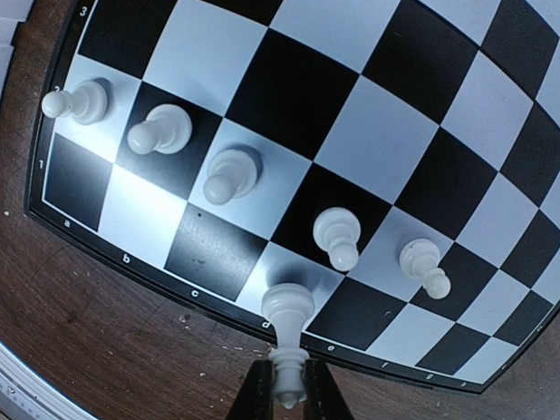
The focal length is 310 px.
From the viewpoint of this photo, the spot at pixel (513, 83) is 8 centimetres away.
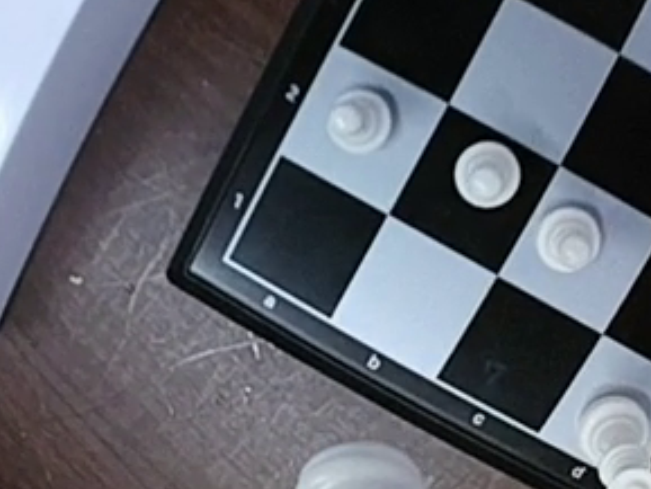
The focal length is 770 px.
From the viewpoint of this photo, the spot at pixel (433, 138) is 19 centimetres away.
